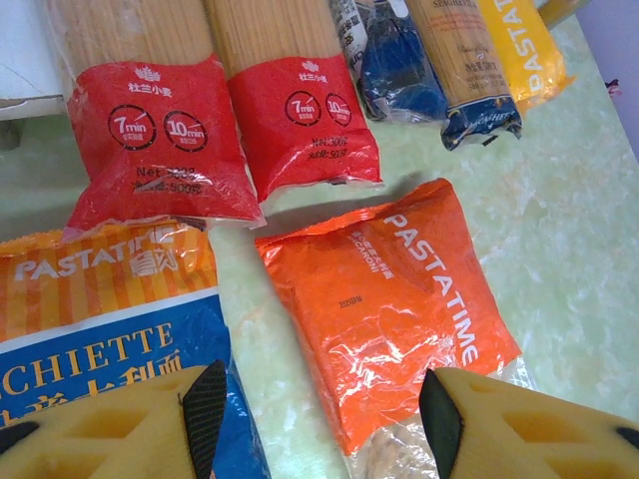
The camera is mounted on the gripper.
What is the distance between the camera and the point at column 190, row 63?
A: 1.2in B: 2.2in C: 4.1in D: 7.6in
Answer: D
Is the point at column 498, row 96 or is the point at column 139, row 375 the farther one from the camera?
A: the point at column 139, row 375 B: the point at column 498, row 96
Answer: B
Checking: how far is the point at column 395, row 207 from the point at column 526, row 169?
A: 5.0in B: 9.0in
Answer: B
How far apart are the point at column 498, row 96 and the point at column 139, row 375 in real space, point to point?
A: 12.1in B: 19.1in C: 7.6in D: 4.8in
Answer: A
